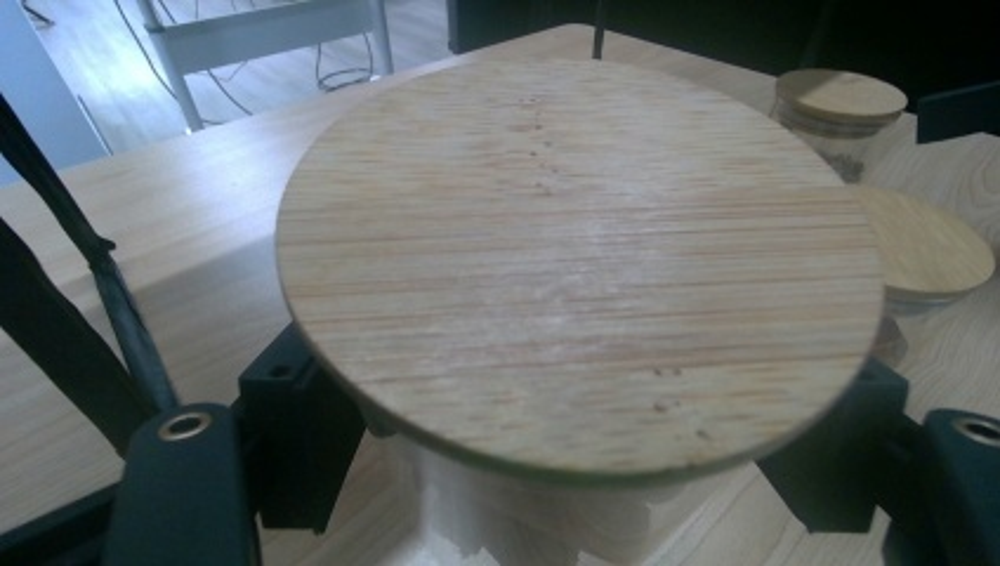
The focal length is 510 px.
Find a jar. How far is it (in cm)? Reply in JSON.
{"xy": [836, 107], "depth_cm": 27.6}
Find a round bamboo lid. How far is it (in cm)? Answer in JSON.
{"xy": [579, 255], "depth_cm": 6.1}
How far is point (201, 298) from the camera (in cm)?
28.7
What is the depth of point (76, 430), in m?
0.224
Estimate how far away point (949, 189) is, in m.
0.363
